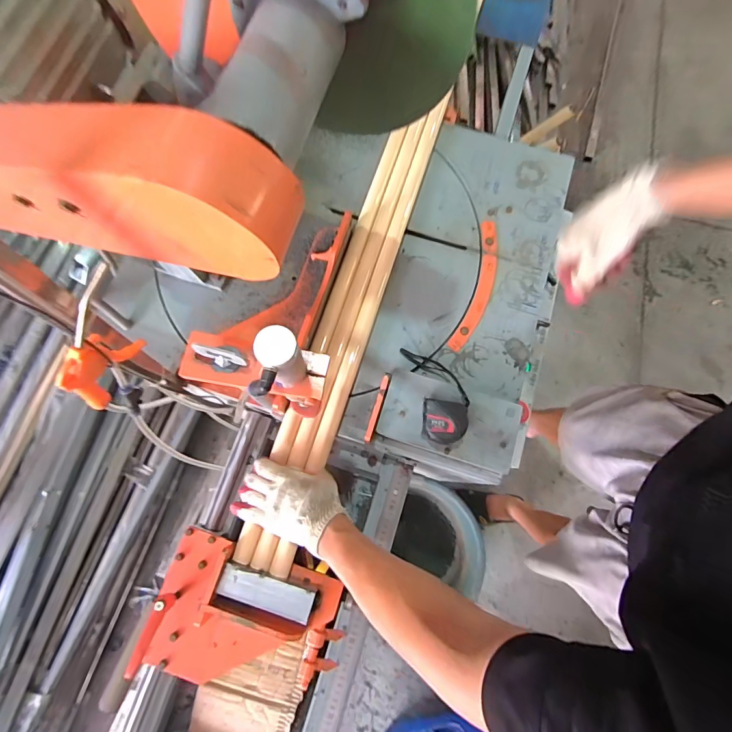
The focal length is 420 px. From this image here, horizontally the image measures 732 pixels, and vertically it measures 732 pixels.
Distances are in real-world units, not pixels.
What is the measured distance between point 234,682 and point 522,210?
909mm

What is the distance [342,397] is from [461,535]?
0.788 meters

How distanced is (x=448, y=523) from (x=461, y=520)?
3.82 inches

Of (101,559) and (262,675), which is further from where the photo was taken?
(101,559)

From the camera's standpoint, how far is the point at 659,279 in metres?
1.545

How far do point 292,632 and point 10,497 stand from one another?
1128 mm

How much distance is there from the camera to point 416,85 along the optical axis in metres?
0.470

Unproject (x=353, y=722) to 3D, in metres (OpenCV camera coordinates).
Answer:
(-0.034, 1.005, 1.175)

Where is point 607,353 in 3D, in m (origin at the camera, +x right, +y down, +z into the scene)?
(0.857, -0.043, 1.479)

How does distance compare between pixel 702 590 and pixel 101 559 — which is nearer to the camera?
pixel 702 590

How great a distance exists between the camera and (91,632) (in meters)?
1.221

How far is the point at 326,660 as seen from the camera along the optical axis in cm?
60.6

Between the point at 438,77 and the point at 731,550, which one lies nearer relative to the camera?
the point at 731,550

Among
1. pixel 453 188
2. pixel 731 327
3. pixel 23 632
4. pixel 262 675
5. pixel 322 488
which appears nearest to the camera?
pixel 322 488

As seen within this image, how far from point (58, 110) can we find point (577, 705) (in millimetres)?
546

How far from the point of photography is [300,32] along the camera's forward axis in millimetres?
366

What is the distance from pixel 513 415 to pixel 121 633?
1.349 meters

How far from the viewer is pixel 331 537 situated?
1.580ft

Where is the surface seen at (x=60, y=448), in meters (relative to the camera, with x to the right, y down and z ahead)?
(-0.903, 0.245, 1.232)

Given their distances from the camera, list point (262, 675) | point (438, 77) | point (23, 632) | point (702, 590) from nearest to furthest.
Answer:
point (702, 590)
point (438, 77)
point (262, 675)
point (23, 632)

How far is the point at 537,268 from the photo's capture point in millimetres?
729

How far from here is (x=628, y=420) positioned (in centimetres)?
69.3

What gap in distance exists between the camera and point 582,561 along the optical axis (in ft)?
2.130
